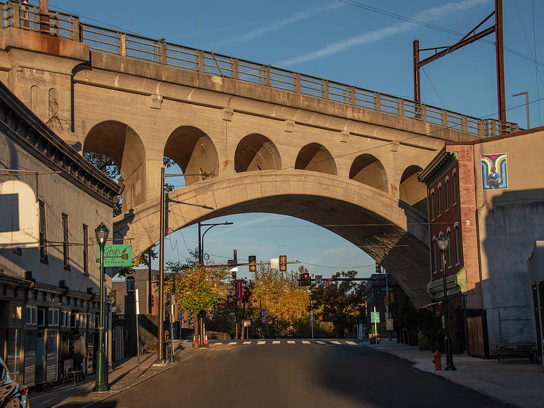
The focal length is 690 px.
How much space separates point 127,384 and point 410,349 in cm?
2637

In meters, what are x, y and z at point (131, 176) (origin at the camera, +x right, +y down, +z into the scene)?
(-7.85, -1.52, 38.40)

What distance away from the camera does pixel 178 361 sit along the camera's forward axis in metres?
34.9

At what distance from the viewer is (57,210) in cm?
2406

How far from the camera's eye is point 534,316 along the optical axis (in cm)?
2856

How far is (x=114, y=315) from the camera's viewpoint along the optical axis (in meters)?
36.5

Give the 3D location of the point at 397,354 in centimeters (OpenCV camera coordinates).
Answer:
(740, 884, 4038)

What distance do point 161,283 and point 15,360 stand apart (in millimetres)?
13808

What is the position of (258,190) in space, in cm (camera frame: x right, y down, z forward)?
(-78, -78, 3938)

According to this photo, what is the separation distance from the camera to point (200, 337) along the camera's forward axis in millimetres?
50510

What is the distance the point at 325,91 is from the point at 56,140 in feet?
75.5

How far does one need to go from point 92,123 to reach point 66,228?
9.67m

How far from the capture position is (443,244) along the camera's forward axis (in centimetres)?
2926

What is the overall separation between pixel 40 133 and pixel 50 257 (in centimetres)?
432

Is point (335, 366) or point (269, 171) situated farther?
point (269, 171)

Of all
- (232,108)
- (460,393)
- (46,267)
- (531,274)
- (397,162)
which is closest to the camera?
(460,393)

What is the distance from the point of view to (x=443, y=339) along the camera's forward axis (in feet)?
133

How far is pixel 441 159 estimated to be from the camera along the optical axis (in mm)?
39335

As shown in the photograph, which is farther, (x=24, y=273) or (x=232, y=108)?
(x=232, y=108)

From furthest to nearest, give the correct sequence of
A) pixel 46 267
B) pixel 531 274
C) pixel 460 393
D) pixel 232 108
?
pixel 232 108 > pixel 531 274 > pixel 46 267 > pixel 460 393

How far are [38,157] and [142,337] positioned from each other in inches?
965

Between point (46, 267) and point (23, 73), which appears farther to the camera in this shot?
point (23, 73)

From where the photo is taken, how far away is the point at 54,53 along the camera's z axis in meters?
31.7
